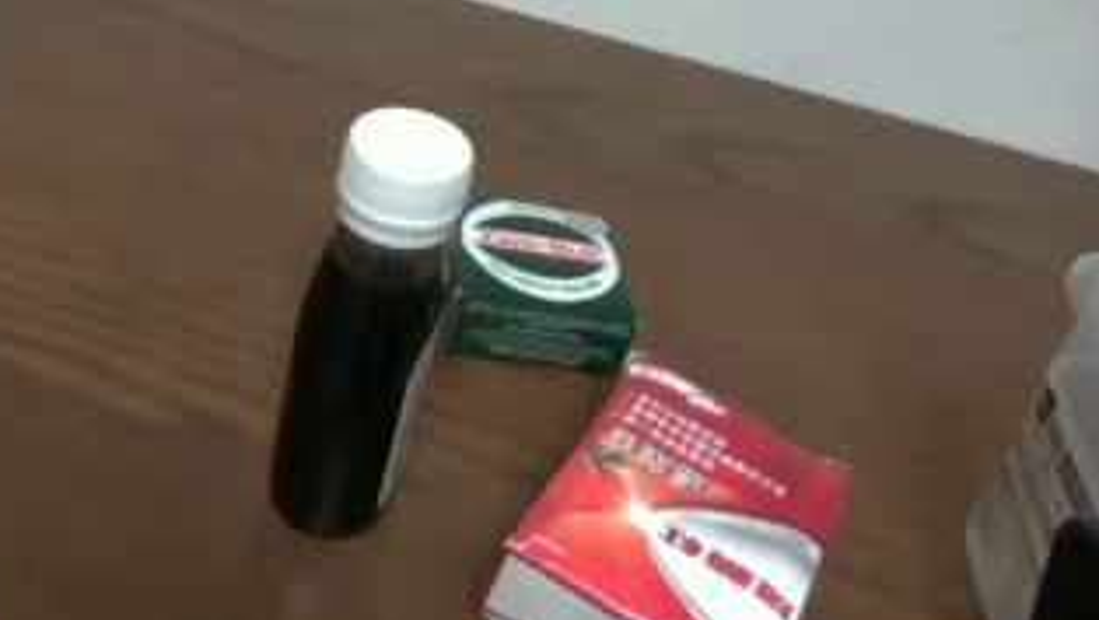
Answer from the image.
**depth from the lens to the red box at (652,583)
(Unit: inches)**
Estimated at 10.6 in.

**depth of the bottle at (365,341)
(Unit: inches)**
Estimated at 10.5 in.

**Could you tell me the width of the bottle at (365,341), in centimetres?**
Something like 3.4 cm.

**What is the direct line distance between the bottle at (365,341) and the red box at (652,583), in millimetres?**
Somewhere around 89 mm.

